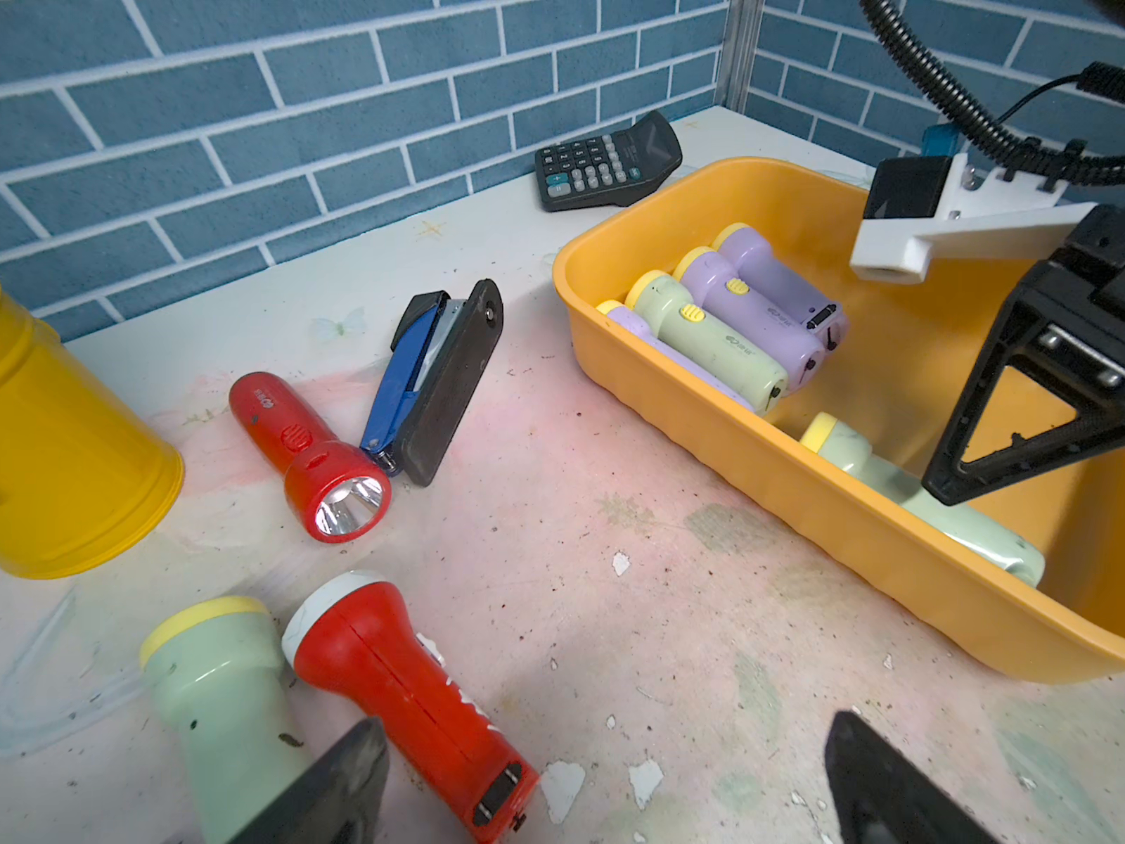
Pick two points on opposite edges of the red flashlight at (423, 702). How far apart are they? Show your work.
Real span ≈ 11.7 cm
Edges: (309, 596), (528, 800)
Span in the image = √((528 − 309)² + (800 − 596)²) = 299 px
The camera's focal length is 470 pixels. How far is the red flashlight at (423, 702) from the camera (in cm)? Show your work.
Depth = focal length × real span / span in the image = 470 × 11.7 / 299 = 18.4 cm
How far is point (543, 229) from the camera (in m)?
0.46
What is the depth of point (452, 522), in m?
0.27
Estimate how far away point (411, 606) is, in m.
0.24
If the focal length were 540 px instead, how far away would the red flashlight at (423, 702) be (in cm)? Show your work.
Depth = focal length × real span / span in the image = 540 × 11.7 / 299 = 21.1 cm
